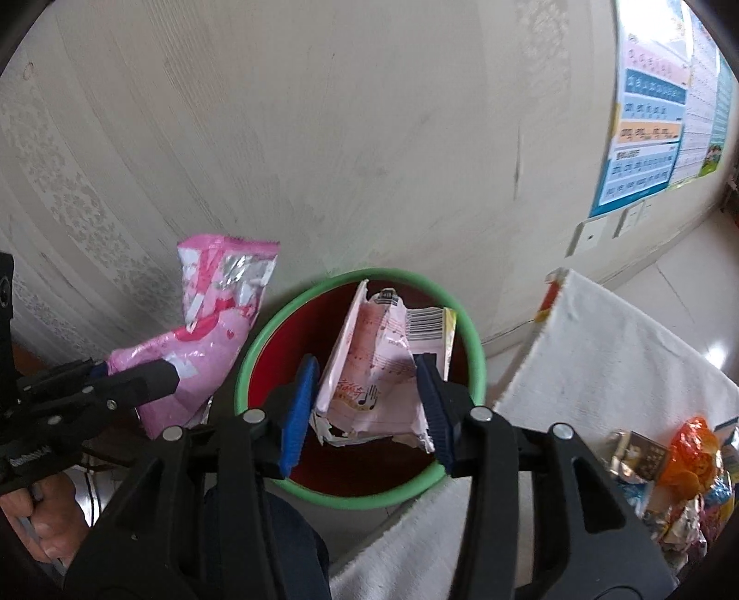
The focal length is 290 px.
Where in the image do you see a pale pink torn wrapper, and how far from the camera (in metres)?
(374, 374), 0.117 metres

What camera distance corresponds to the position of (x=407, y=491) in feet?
0.577

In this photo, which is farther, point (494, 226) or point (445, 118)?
point (494, 226)

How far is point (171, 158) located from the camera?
18.6 cm

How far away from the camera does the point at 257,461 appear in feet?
0.205

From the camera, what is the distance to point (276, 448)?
2.68 inches

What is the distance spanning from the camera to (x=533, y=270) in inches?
18.01

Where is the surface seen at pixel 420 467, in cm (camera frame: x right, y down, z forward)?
(4.2, 14.2, 19.2)

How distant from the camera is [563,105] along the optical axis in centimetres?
21.9

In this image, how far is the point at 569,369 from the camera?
8.65 inches

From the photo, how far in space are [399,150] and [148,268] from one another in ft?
1.004

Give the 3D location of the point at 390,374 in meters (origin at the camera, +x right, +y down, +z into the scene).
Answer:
(0.010, 0.036, 0.119)

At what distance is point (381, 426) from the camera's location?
111mm

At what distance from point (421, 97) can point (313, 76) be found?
0.095 metres

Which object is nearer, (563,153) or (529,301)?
(563,153)

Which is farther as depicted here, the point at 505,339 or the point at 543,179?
the point at 505,339

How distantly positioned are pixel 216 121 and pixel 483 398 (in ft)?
1.023

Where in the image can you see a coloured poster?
[651, 106]

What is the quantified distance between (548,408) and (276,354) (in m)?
0.301
